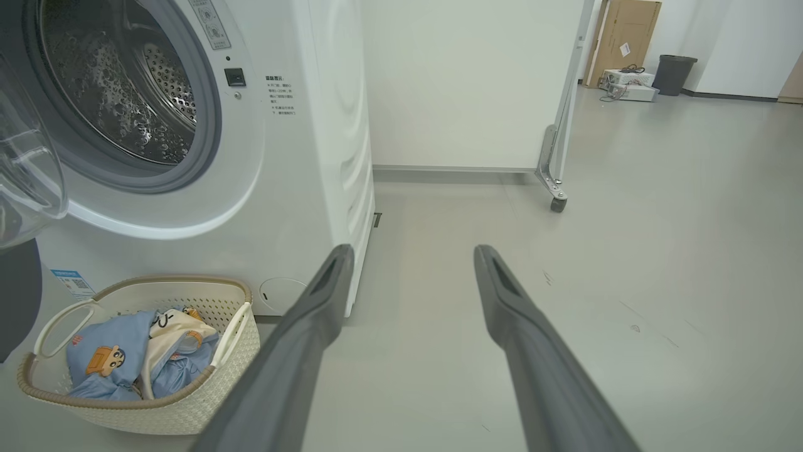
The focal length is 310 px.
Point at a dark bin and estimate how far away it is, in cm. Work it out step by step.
Position in the image: (675, 64)
Edge pixels: (657, 70), (686, 78)
Apparent size = sqrt((686 - 657)**2 + (78 - 70)**2) = 30 px
Real size ~ 21.7 cm
Distance = focal length * real size / apparent size = 310 * 21.7 / 30 = 224.2 cm
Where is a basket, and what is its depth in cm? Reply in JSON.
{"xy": [174, 415], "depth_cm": 40.9}
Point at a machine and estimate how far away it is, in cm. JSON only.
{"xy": [260, 129], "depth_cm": 41.0}
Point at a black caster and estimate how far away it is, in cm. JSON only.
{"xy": [559, 203], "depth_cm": 97.1}
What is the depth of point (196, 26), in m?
0.350
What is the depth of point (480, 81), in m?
0.917
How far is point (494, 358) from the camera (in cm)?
58.0
